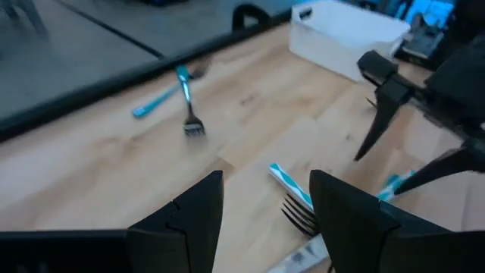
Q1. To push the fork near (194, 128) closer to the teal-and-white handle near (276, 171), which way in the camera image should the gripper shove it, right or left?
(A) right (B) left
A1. A

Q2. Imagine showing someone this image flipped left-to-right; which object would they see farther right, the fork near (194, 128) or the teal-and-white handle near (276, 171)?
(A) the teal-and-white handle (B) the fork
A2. B

